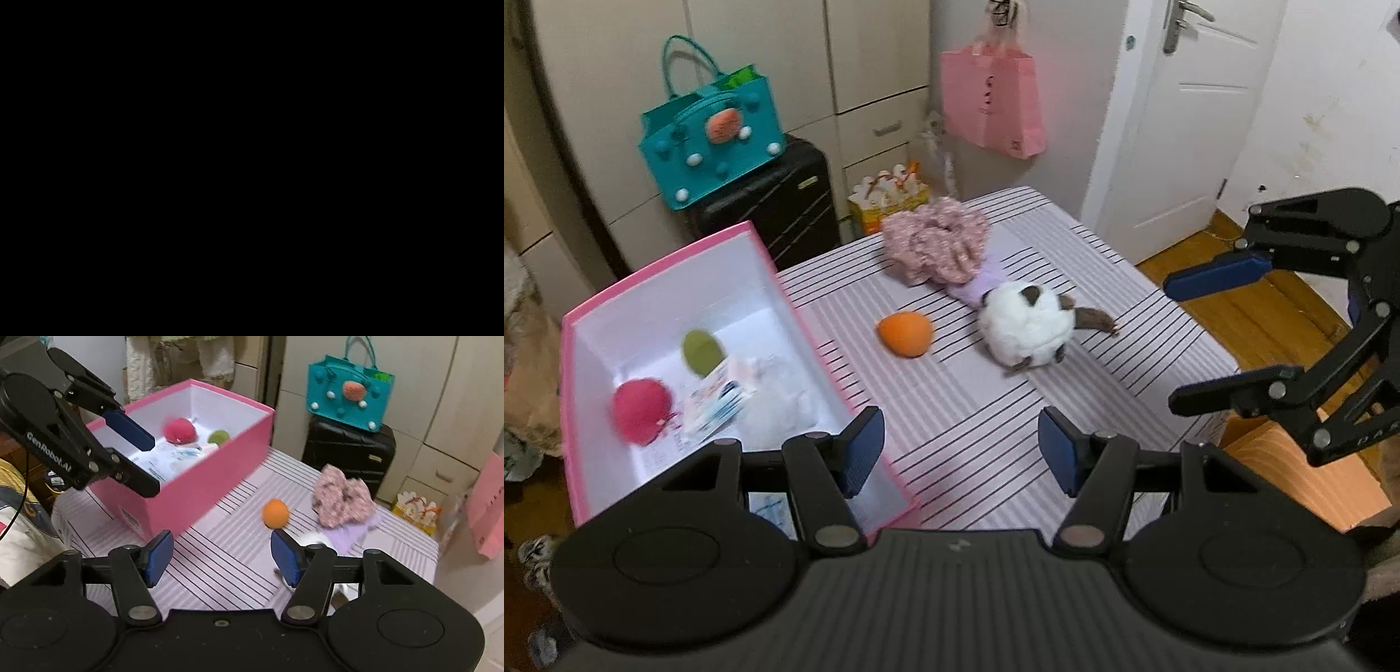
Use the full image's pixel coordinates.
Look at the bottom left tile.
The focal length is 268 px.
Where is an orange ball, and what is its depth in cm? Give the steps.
Pixel: (275, 512)
Edges: (271, 529), (280, 499)
Span in pixels = √((280 - 271)² + (529 - 499)²) = 31 px
Real span ≈ 4.5 cm
Distance from the camera = focal length · real span / span in pixels = 268 · 4.5 / 31 = 38.9 cm
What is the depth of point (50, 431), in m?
0.133
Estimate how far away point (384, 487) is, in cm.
112.4
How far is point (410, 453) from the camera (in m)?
0.961
